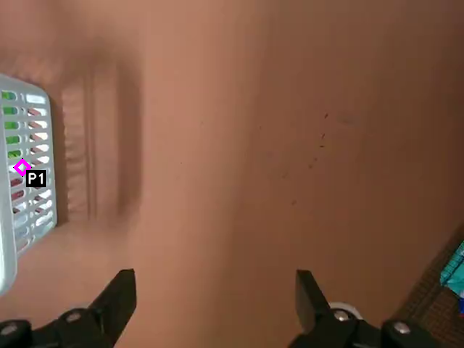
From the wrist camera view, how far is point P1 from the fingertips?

0.377 metres from the fingertips.

